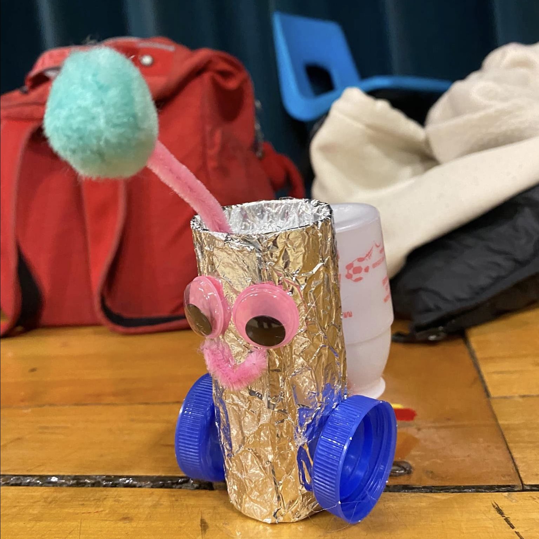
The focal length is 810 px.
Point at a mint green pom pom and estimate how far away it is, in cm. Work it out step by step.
Position in the image: (101, 114)
Opposite edges: (84, 51), (117, 177)
Span in pixels = √((117 − 84)² + (177 − 51)²) = 130 px
Physical span ≈ 3.6 cm
Distance = focal length × physical span ÷ span in pixels = 810 × 3.6 ÷ 130 = 22.4 cm
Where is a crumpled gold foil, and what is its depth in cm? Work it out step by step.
Position in the image: (293, 368)
Opposite edges: (277, 519), (283, 199)
Span in pixels = √((283 − 277)² + (519 − 199)²) = 320 px
Physical span ≈ 10.4 cm
Distance = focal length × physical span ÷ span in pixels = 810 × 10.4 ÷ 320 = 26.3 cm
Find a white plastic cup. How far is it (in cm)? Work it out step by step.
Position in the image: (363, 297)
Opposite edges: (357, 205), (373, 397)
Span in pixels = √((373 − 357)² + (397 − 205)²) = 193 px
Physical span ≈ 7.6 cm
Distance = focal length × physical span ÷ span in pixels = 810 × 7.6 ÷ 193 = 31.9 cm
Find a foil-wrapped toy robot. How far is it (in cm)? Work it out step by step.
Position in the image: (244, 318)
Opposite edges: (95, 46), (354, 521)
Span in pixels = √((354 − 95)² + (521 − 46)²) = 541 px
Physical span ≈ 17.4 cm
Distance = focal length × physical span ÷ span in pixels = 810 × 17.4 ÷ 541 = 26.1 cm
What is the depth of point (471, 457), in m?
0.300
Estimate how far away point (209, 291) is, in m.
0.256
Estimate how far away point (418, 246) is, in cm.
43.4
